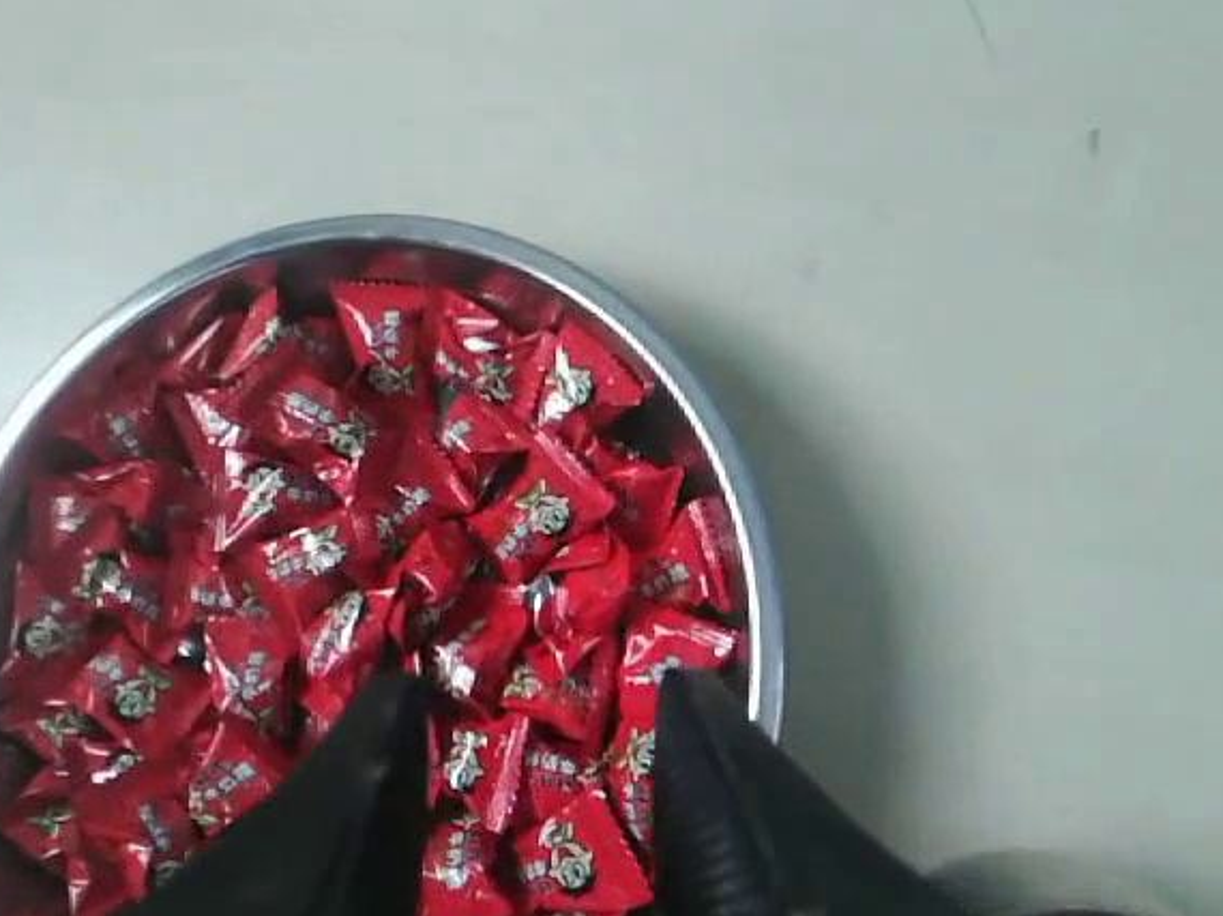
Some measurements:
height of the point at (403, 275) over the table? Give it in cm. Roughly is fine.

2 centimetres

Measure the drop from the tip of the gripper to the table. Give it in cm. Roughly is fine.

16 centimetres

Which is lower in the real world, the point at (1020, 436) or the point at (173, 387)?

The point at (1020, 436)

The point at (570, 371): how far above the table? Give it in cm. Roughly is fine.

2 centimetres

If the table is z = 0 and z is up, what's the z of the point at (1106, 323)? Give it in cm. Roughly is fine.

0 centimetres

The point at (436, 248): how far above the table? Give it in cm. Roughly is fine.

3 centimetres

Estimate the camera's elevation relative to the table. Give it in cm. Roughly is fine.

28 centimetres

